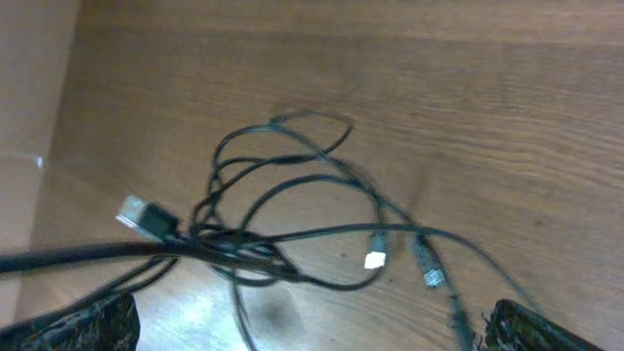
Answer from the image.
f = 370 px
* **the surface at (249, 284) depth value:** 41.1 cm
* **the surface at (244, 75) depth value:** 46.7 cm
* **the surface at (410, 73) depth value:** 35.1 cm
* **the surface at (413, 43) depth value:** 35.3 cm
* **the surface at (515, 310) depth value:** 8.3 cm
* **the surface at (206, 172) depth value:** 48.6 cm
